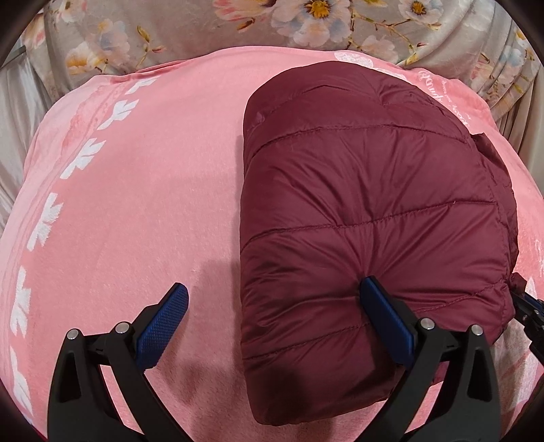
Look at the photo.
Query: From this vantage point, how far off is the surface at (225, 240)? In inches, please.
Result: 6.3 in
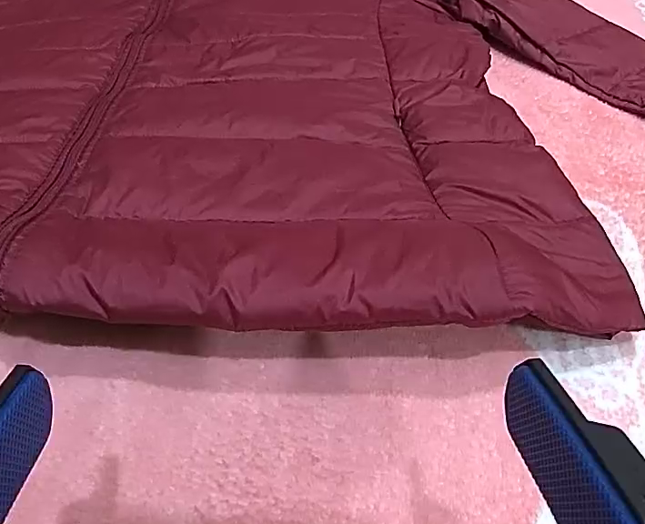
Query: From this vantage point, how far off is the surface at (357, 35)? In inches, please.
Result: 15.0 in
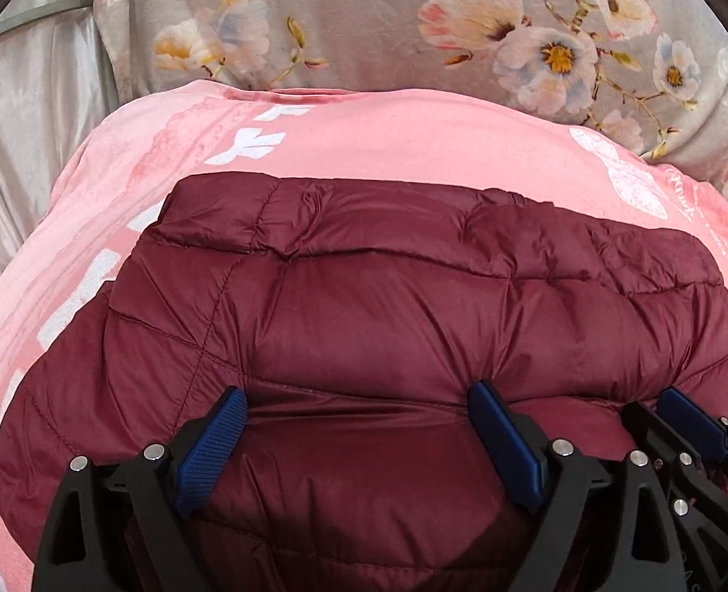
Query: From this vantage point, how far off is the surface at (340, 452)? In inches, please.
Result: 3.7 in
